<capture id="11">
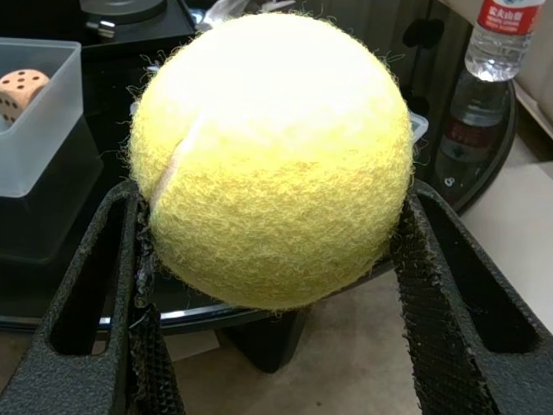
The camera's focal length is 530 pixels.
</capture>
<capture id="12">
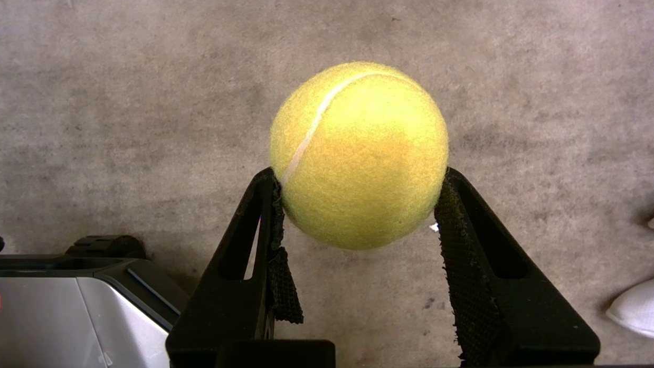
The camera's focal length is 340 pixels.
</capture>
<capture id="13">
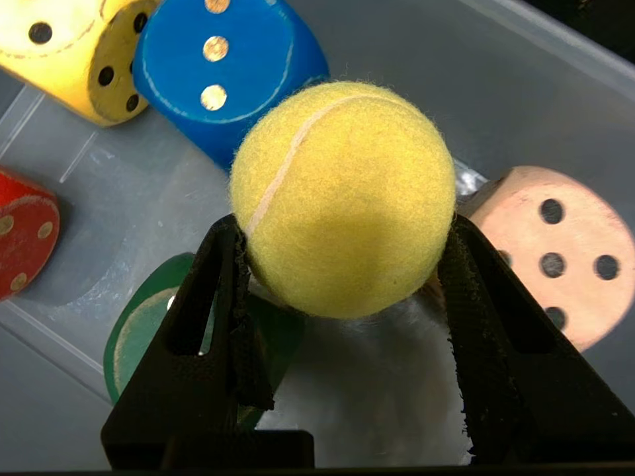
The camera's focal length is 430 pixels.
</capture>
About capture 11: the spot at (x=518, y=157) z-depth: 1142 millimeters
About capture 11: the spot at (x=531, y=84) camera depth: 1142 millimeters
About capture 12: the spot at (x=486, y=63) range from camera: 541 millimeters
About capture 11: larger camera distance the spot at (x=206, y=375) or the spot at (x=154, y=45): The spot at (x=206, y=375)
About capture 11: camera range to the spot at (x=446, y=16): 820 millimeters
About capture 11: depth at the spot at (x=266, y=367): 788 millimeters
